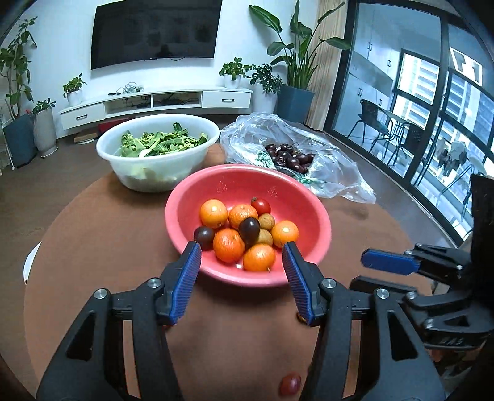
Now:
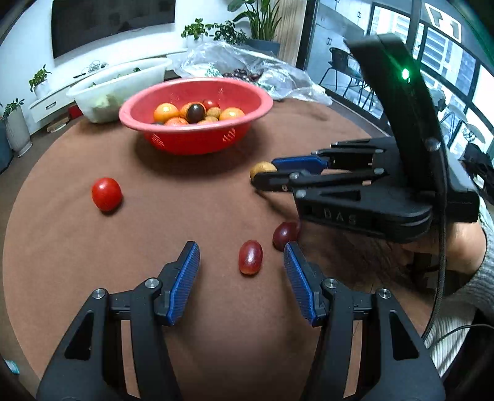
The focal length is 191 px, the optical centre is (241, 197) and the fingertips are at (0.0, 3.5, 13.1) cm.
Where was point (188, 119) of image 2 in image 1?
[242, 234]
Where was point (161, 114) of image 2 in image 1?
[209, 214]
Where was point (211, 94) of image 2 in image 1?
[264, 192]
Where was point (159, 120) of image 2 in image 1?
[207, 225]
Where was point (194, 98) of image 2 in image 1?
[245, 193]
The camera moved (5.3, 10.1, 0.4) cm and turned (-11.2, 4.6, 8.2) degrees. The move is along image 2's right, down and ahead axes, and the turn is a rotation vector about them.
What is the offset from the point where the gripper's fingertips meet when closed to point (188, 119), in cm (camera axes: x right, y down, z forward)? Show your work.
Match in image 1: (242, 234)
Lens distortion: too large to triangulate
Depth ~ 21.7 cm
Right of the camera ~ -6.5 cm
Down from the camera ~ -9.7 cm
From the fingertips = (right, down, depth) - fingertips = (-6.5, -9.7, 21.7) - (0.0, 3.5, 13.1) = (-6.5, -13.2, 8.6) cm
If I closed now, would that point be between the fingertips? no
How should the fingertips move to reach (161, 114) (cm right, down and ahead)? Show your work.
Match in image 1: (209, 214)
Lens distortion: too large to triangulate
Depth ~ 23.2 cm
Right of the camera ~ -11.0 cm
Down from the camera ~ -11.7 cm
From the fingertips = (right, down, depth) - fingertips = (-11.0, -11.7, 23.2) - (0.0, 3.5, 13.1) = (-11.0, -15.2, 10.1) cm
If I closed now, would that point be between the fingertips? no
